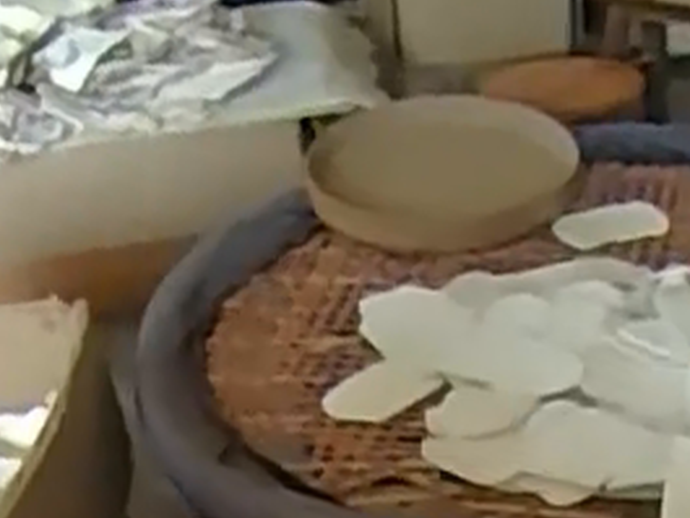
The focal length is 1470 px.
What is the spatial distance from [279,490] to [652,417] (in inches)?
12.13

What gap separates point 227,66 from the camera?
2.546 meters

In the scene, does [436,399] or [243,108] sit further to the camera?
[243,108]

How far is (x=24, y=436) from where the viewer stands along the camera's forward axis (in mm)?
1515

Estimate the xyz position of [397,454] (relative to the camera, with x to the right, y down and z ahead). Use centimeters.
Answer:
(4.4, 16.6, 124.5)

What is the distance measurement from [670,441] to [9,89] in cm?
156.1

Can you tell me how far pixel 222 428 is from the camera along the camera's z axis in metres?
1.369

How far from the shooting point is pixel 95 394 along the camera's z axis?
151.9 cm

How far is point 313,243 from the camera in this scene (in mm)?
1744

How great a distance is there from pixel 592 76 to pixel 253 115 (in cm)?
73.8

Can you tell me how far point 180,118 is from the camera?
2397 mm

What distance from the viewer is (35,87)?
2.441 m

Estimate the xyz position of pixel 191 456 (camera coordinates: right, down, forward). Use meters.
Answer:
(-0.133, 0.171, 1.273)

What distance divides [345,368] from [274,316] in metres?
0.233

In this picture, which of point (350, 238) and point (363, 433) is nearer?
point (363, 433)

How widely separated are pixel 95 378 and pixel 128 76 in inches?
40.89

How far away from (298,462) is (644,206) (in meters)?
0.581

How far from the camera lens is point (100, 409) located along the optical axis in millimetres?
1510

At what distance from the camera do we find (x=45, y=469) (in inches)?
57.14

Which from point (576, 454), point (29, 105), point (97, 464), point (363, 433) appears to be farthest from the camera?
point (29, 105)

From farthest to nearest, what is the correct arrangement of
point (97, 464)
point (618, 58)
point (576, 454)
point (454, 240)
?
point (618, 58)
point (454, 240)
point (97, 464)
point (576, 454)

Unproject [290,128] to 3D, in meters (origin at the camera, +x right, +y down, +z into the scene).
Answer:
(-0.086, -0.206, 2.352)

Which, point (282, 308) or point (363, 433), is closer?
point (363, 433)
